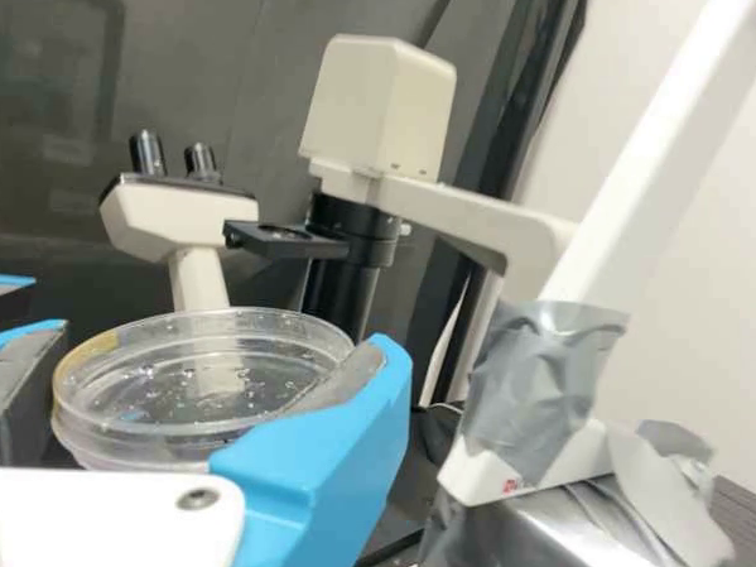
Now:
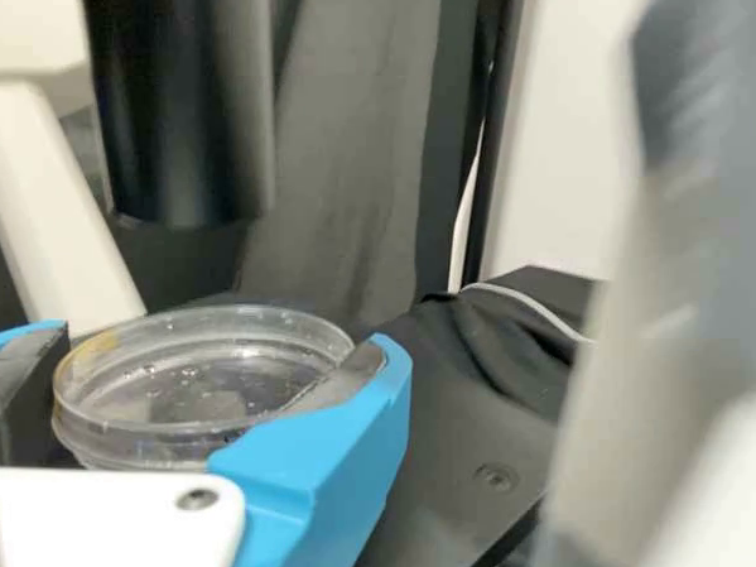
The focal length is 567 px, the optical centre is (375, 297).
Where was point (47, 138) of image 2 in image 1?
[219, 285]
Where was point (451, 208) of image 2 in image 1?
[432, 341]
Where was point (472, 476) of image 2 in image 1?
[417, 503]
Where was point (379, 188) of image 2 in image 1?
[380, 317]
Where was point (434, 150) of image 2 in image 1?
[427, 296]
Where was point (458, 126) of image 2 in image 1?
[448, 281]
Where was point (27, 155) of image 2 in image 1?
[209, 294]
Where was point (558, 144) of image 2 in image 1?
hidden
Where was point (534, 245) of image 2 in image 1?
hidden
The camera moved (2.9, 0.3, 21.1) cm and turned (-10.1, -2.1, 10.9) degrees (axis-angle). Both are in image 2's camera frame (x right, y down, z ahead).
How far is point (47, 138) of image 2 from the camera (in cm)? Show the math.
Same point in image 1: (219, 285)
Lens distortion: small
With the camera's turn undone = (219, 285) rotated by (10.1, 2.1, -10.9) degrees = (230, 213)
Shift in x = 230 - 47 = 183 px
Pixels from centre = 230 - 375 = -145 px
Depth = (focal length · move right - pixels from centre · move ahead) / shift = (567 · 2.9 - (-145) · 21.1) / 183 = (1644.3 - (-3059.5)) / 183 = 4703.8 / 183 = 25.7 cm
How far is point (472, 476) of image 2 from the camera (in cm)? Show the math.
Same point in image 1: (417, 503)
Lens distortion: small
With the camera's turn undone = (417, 503) rotated by (10.1, 2.1, -10.9) degrees = (463, 384)
Shift in y = 384 - 476 = -92 px
Pixels from centre = 384 - 297 = 87 px
Depth = (focal length · move down - pixels from centre · move ahead) / shift = (567 · 0.3 - 87 · 21.1) / (-92) = (170.1 - 1835.7) / (-92) = -1665.6 / (-92) = 18.1 cm
